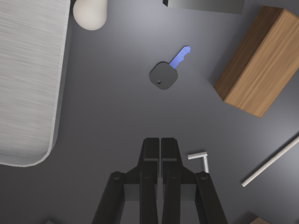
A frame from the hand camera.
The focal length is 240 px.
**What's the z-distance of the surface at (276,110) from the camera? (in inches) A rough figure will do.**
10 in

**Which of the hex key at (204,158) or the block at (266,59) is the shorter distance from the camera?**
the block

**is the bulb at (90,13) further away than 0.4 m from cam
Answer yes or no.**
no

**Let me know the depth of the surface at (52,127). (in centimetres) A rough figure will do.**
24 cm

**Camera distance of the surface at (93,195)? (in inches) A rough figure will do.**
12 in

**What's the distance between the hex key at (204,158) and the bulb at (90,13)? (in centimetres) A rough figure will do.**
19 cm

